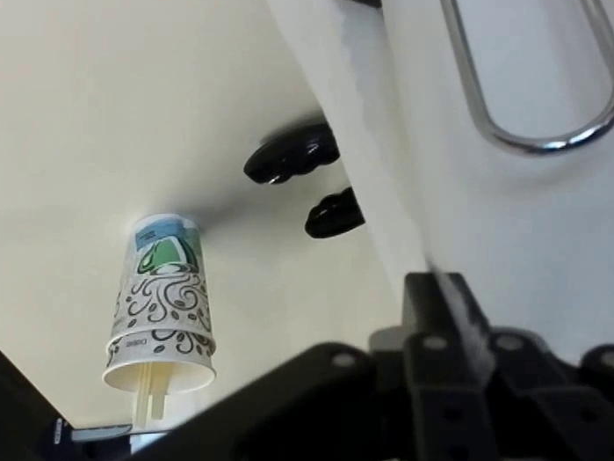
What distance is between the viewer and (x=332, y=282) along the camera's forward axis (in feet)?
2.35

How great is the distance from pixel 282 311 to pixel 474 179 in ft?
1.92

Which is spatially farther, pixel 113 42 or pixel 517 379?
pixel 113 42

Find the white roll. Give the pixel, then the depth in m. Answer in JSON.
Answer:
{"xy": [567, 228], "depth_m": 0.191}

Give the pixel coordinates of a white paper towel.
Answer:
[370,135]

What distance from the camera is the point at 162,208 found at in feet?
1.82

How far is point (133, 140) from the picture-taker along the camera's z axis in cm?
47.9

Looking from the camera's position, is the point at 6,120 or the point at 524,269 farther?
the point at 6,120

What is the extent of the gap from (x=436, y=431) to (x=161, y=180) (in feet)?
1.50

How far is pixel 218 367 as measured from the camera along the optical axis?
2.977ft

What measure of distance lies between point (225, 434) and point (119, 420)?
3.539 feet

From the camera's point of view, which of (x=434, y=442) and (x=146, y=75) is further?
(x=146, y=75)

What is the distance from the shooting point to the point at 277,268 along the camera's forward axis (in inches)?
26.45

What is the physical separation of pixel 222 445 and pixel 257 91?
37.7 cm

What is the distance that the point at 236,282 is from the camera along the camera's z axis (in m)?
0.69

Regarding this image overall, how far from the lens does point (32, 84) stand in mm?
423

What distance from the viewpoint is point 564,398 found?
10.0cm

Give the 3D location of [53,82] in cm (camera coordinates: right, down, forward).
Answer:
(-16.4, -9.5, 42.3)

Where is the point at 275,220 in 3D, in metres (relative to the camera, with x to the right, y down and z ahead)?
(-0.029, -0.009, 0.591)
